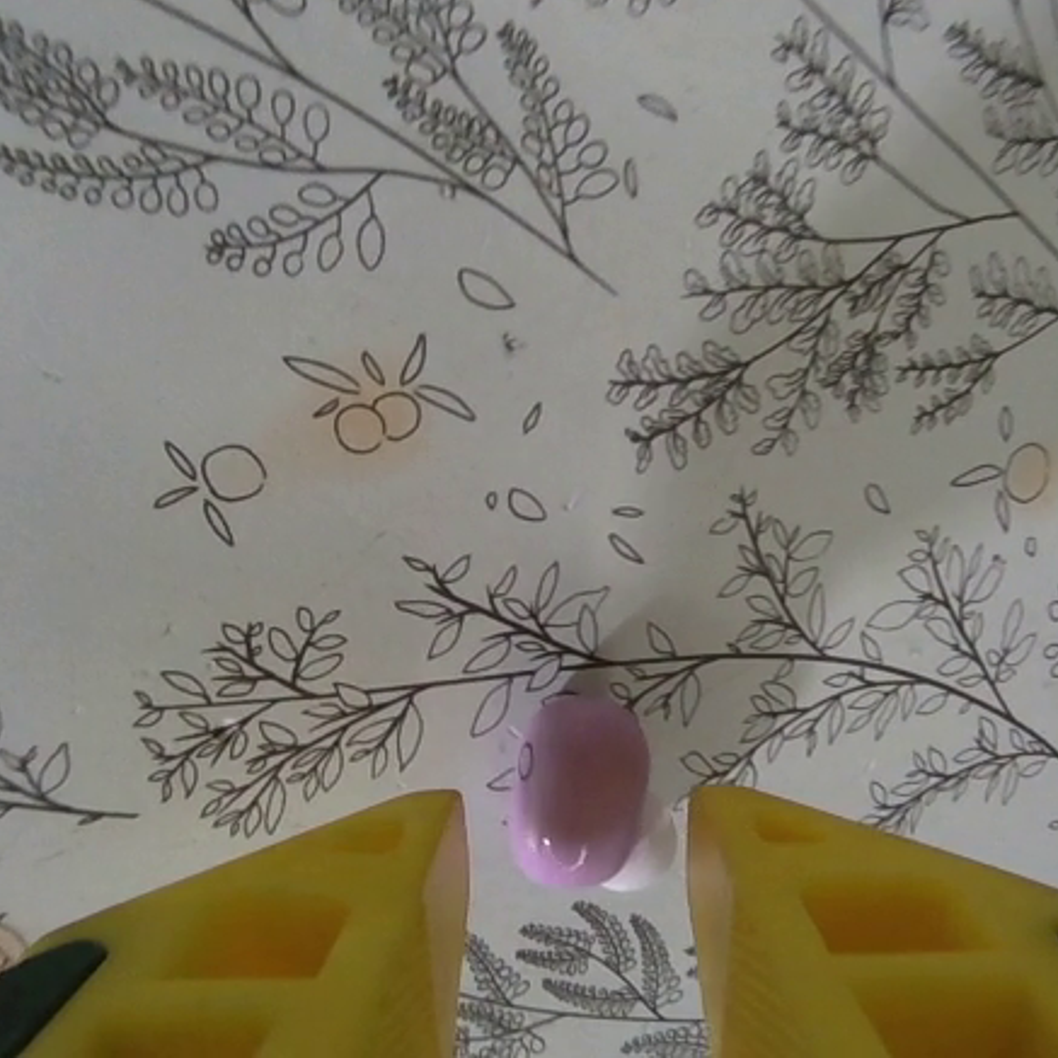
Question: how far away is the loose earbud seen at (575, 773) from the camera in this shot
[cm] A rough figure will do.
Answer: About 10 cm.

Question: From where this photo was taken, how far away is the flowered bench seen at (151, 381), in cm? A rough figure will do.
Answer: Roughly 9 cm from the viewpoint.

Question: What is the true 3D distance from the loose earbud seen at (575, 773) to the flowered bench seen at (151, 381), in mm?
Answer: Straight line: 60 mm.

